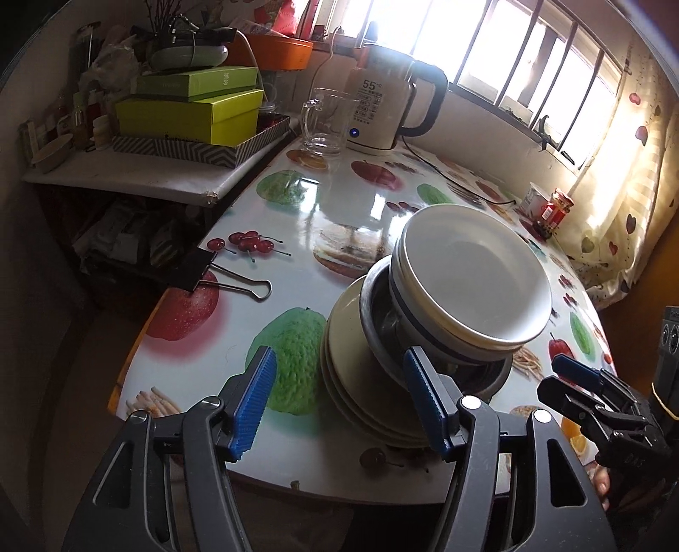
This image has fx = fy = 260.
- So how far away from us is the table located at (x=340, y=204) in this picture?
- 13.3 in
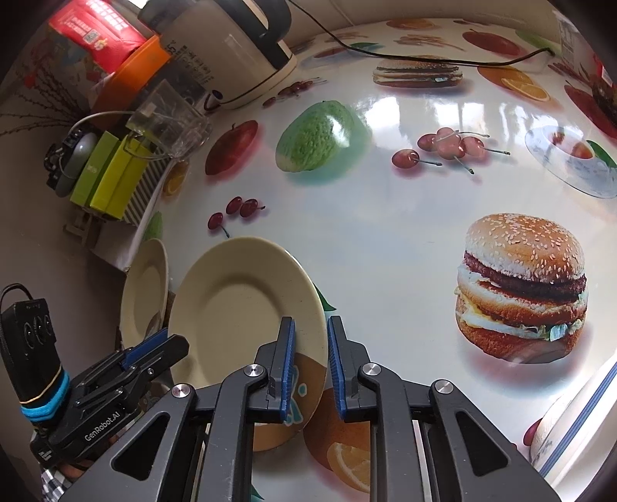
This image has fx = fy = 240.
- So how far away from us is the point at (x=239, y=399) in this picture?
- 2.5 in
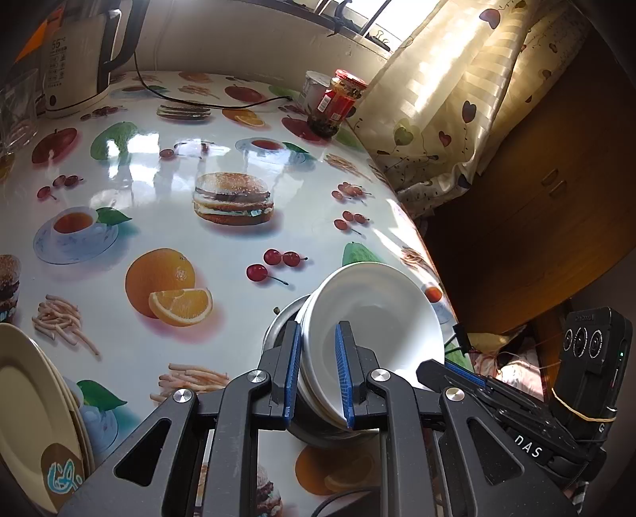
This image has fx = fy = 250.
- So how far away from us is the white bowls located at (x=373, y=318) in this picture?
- 6.6 in
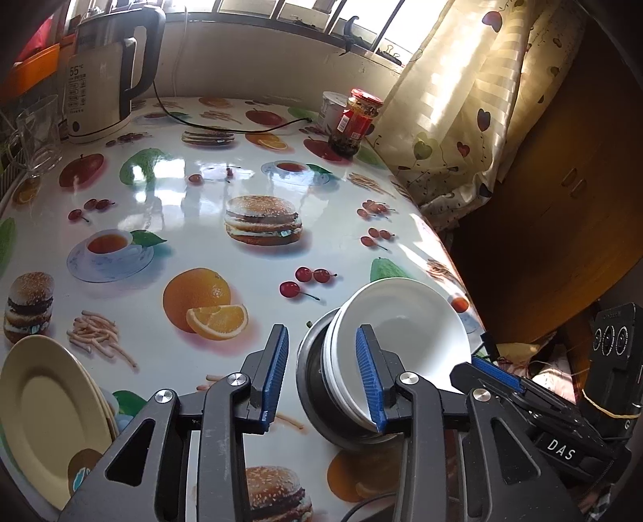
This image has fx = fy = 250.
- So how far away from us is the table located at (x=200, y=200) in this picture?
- 10.4 in
